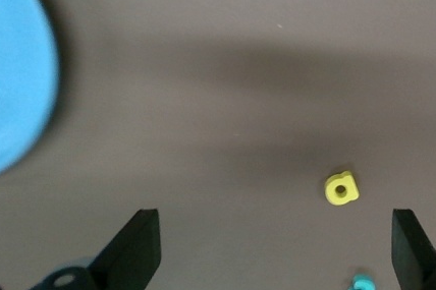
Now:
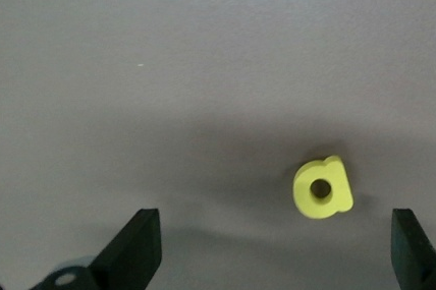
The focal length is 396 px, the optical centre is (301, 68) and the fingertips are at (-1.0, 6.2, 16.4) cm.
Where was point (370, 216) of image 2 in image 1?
[368, 200]
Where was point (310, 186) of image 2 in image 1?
[334, 189]
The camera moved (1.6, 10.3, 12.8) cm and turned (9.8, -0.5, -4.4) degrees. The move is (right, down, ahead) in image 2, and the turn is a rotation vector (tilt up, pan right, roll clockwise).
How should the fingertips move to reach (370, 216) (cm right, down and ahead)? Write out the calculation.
Match in image 1: (368, 200)
Lens distortion: small
With the camera's turn undone = (368, 200) rotated by (-9.8, 0.5, 4.4) degrees = (363, 286)
Parallax in y = 286 - 216 = 70 px
Pixels from centre = 286 - 68 = 218 px
Depth = (focal length * move down - pixels from centre * move ahead) / parallax = (396 * 10.3 - 218 * 12.8) / 70 = (4078.8 - 2790.4) / 70 = 1288.4 / 70 = 18.4 cm
Right of the camera = (x - centre x) * depth / focal length = (370 - 301) * 18.4 / 396 = 3.2 cm
Down from the camera = (y - centre y) * depth / focal length = (216 - 68) * 18.4 / 396 = 6.9 cm
Offset = (right, down, depth) - fingertips = (3.2, 6.9, 18.4) - (-1.0, 6.2, 16.4) = (4.2, 0.7, 2.0) cm
If I closed now, would that point be between the fingertips? no
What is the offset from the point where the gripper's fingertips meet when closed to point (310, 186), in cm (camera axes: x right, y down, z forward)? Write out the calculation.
Match in image 1: (334, 189)
Lens distortion: small
With the camera's turn undone = (334, 189) rotated by (-9.8, 0.5, 4.4) degrees = (327, 271)
Parallax in y = 271 - 186 = 85 px
Pixels from centre = 271 - 68 = 203 px
Depth = (focal length * move down - pixels from centre * move ahead) / parallax = (396 * 10.3 - 203 * 12.8) / 85 = (4078.8 - 2598.4) / 85 = 1480.4 / 85 = 17.4 cm
Right of the camera = (x - centre x) * depth / focal length = (310 - 301) * 17.4 / 396 = 0.4 cm
Down from the camera = (y - centre y) * depth / focal length = (186 - 68) * 17.4 / 396 = 5.2 cm
Offset = (right, down, depth) - fingertips = (0.4, 5.2, 17.4) - (-1.0, 6.2, 16.4) = (1.4, -1.0, 1.0) cm
If I closed now, would that point be between the fingertips? maybe
